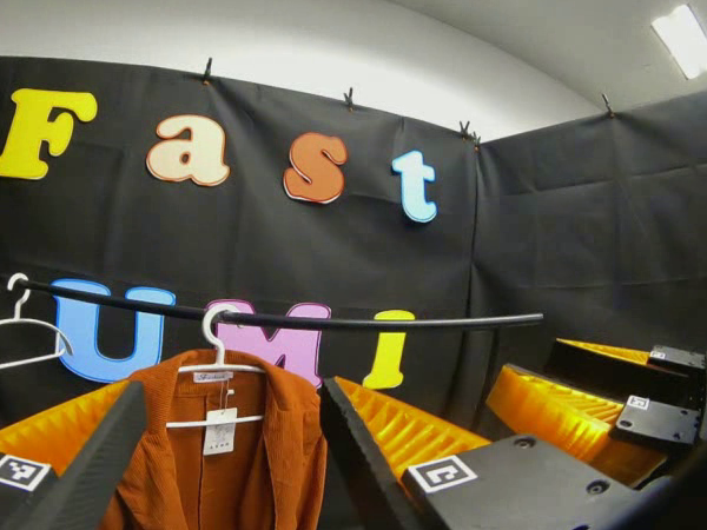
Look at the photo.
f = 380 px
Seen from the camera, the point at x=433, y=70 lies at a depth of 190.0 centimeters.
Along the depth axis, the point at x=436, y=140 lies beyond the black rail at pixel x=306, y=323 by 81.8 centimeters.
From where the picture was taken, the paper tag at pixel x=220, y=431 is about 43.4 centimeters away.
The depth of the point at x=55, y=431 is 7.8 centimeters.
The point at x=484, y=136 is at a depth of 136.3 centimeters.
